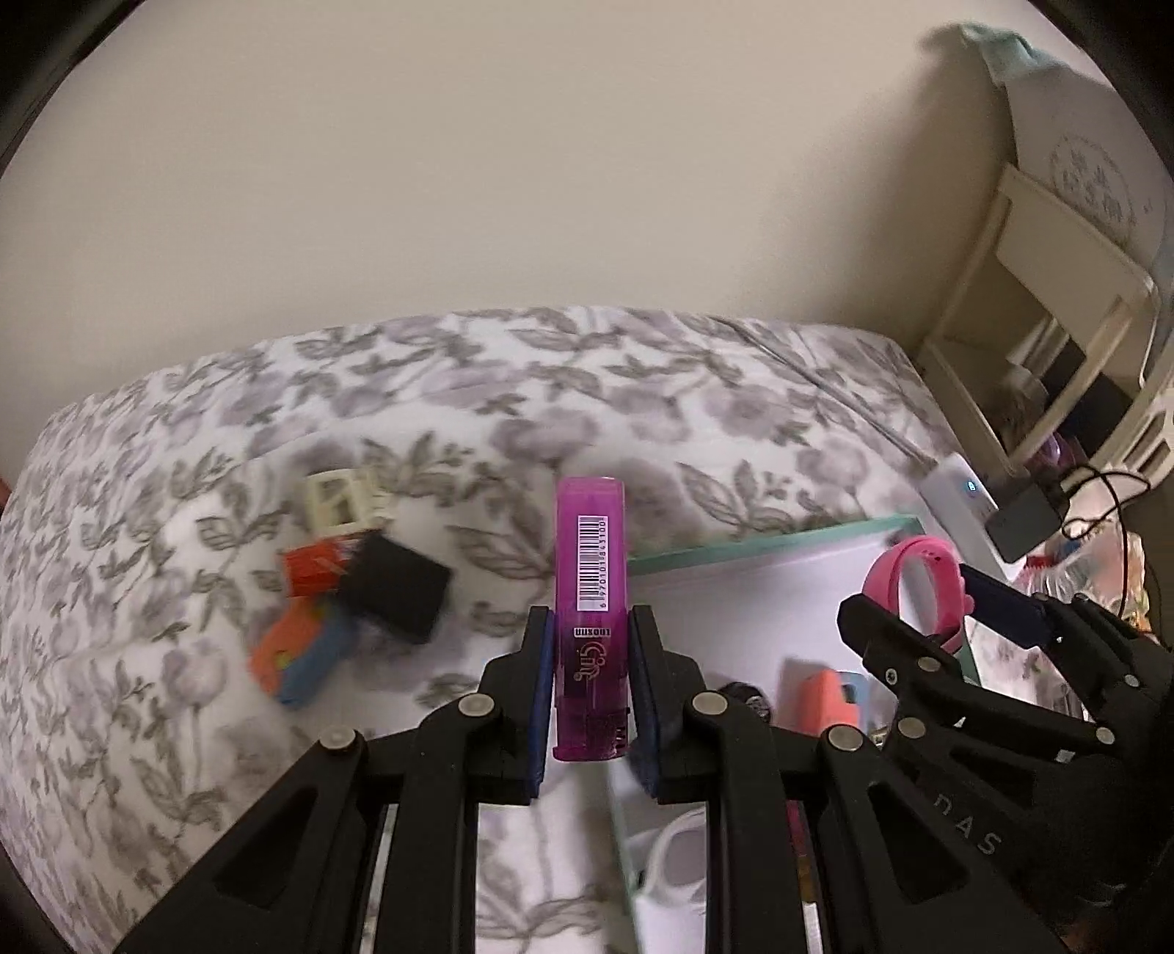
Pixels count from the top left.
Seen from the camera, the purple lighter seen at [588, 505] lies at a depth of 12.4 centimeters.
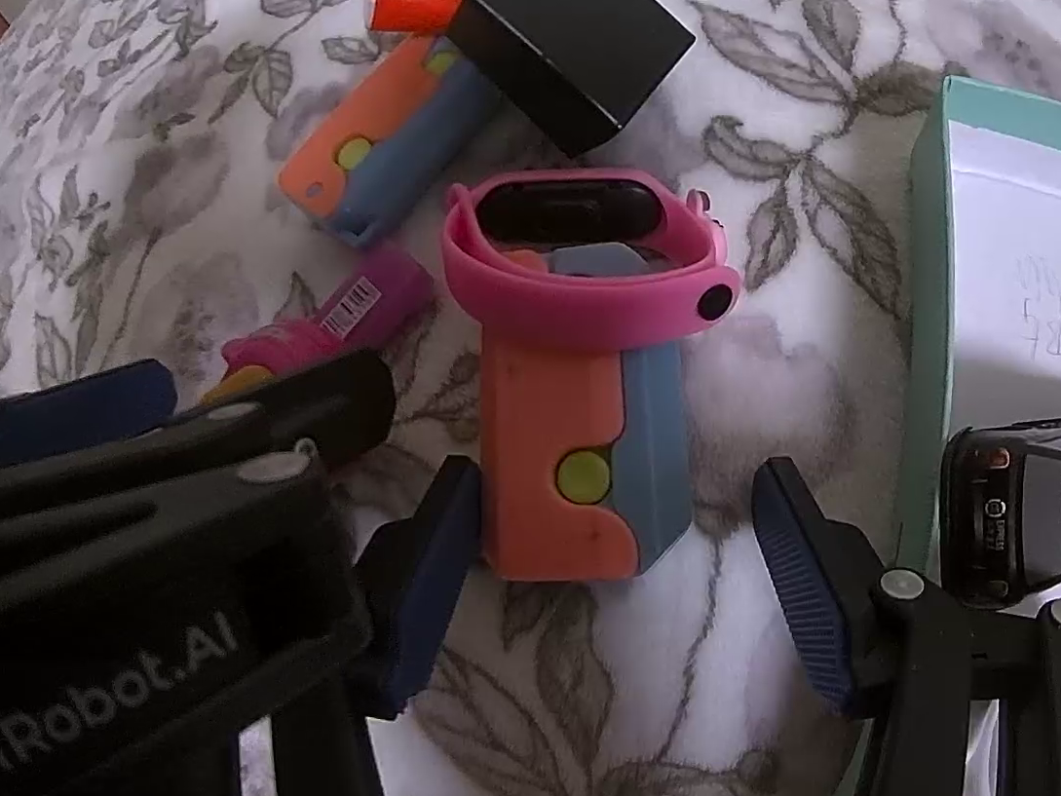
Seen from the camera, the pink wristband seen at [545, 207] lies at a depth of 13.3 centimeters.
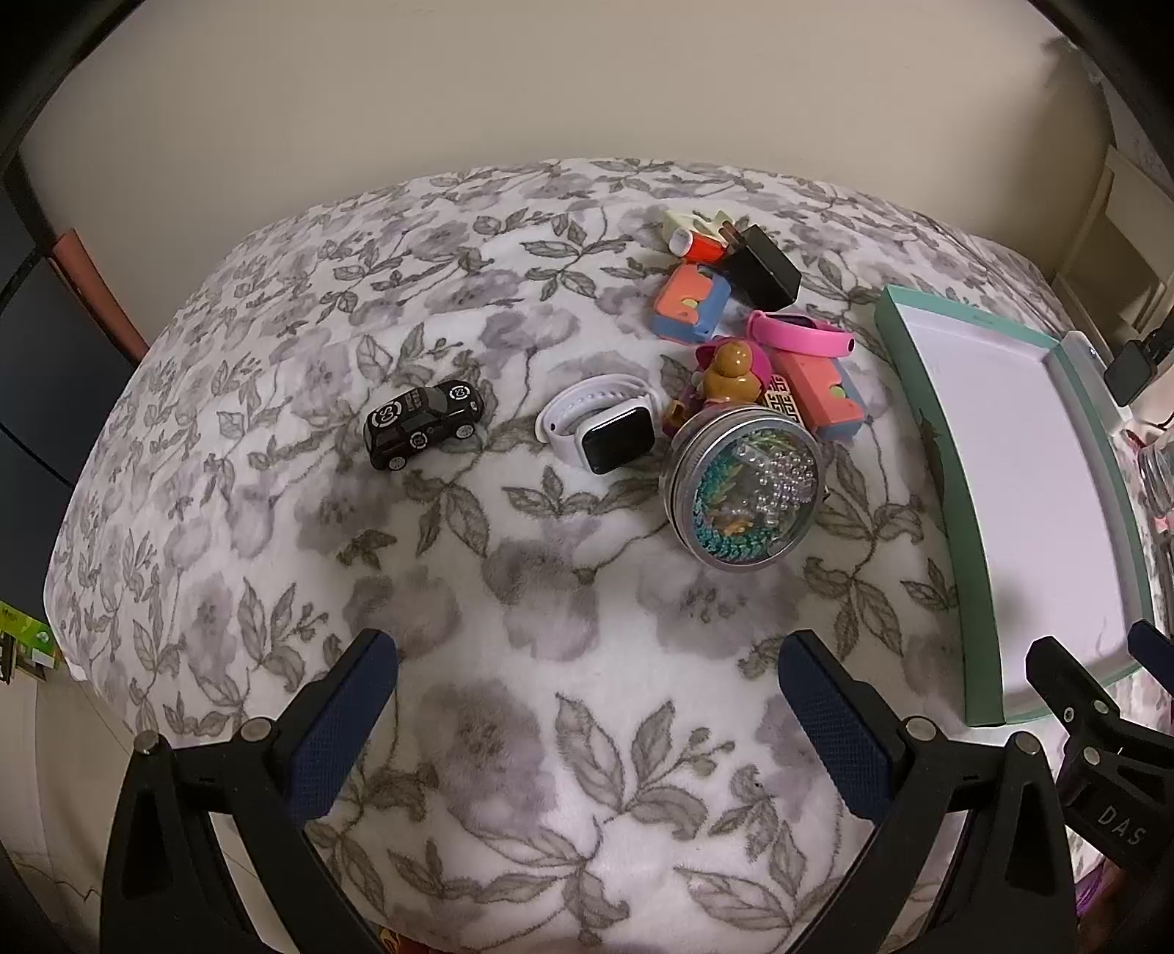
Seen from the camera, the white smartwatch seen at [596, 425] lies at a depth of 20.5 centimeters.
